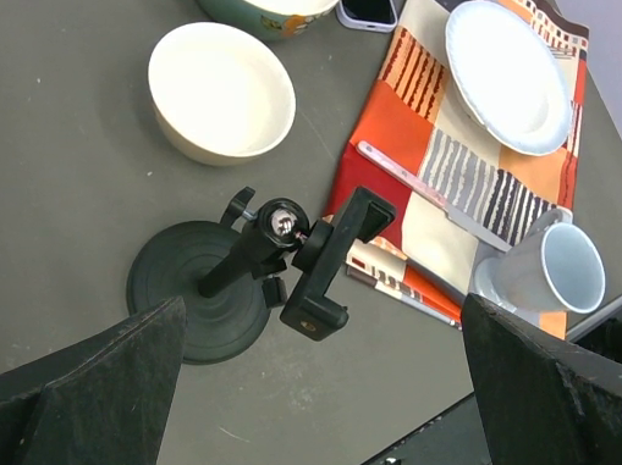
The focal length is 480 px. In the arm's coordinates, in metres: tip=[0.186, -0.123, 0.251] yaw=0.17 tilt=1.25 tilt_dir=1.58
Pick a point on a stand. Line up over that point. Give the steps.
Stand: at (242, 265)
Going straight down, the gripper lands at: (181, 370)
Error right in the picture ≈ 0.007 m
Error up in the picture ≈ 0.049 m
Picture right, in the arm's axes = (cos(yaw), sin(yaw)) = (cos(0.17), sin(0.17)) = (0.986, 0.169)
Picture up, in the arm's axes = (-sin(yaw), cos(yaw)) = (-0.169, 0.986)
Move = error right × picture right + error up × picture up = 0.007 × (0.986, 0.169) + 0.049 × (-0.169, 0.986) = (-0.001, 0.049) m
New position = tip + move = (0.186, -0.123) + (-0.001, 0.049) = (0.185, -0.074) m
Length of the move = √((-0.001)² + 0.049²) = 0.049 m
Lined up to begin with (within 0.02 m)? 0.049 ≥ 0.02, so no
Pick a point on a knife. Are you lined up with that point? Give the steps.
Knife: at (435, 195)
Going straight down, the gripper lands at: (181, 370)
Error right in the picture ≈ 0.244 m
Error up in the picture ≈ 0.191 m
Picture right, in the arm's axes = (cos(yaw), sin(yaw)) = (cos(0.17), sin(0.17)) = (0.986, 0.169)
Picture up, in the arm's axes = (-sin(yaw), cos(yaw)) = (-0.169, 0.986)
Move = error right × picture right + error up × picture up = 0.244 × (0.986, 0.169) + 0.191 × (-0.169, 0.986) = (0.208, 0.230) m
New position = tip + move = (0.186, -0.123) + (0.208, 0.230) = (0.394, 0.107) m
Length of the move = √(0.208² + 0.230²) = 0.310 m
Lined up (within 0.02 m)? 0.310 ≥ 0.02, so no
